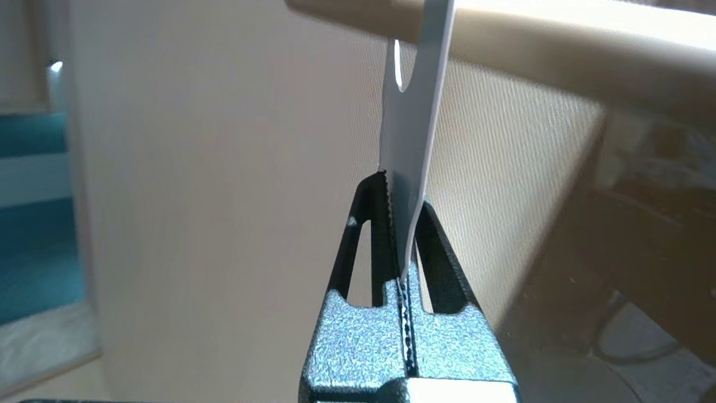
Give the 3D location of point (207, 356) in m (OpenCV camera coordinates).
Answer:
(-0.167, 0.172, 0.441)

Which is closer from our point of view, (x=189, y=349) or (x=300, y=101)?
(x=300, y=101)

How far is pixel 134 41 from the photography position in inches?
17.67

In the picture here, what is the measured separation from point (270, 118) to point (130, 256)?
0.467m

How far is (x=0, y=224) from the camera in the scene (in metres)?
1.505

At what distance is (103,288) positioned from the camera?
0.853 meters

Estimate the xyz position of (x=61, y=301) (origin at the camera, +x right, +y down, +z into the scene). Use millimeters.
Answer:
(-923, 313, 1225)

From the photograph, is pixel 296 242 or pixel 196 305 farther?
pixel 196 305

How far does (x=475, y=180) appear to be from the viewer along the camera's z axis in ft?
0.584

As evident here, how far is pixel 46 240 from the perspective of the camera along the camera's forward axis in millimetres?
1456

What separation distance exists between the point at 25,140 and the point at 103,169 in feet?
6.668

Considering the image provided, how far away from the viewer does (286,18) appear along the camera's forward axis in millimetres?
250

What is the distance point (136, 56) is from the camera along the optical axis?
45.4 centimetres

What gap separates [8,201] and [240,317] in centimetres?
185.4

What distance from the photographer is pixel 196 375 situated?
1.596 ft

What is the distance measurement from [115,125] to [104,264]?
36.7 cm

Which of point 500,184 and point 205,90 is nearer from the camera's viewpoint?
point 500,184
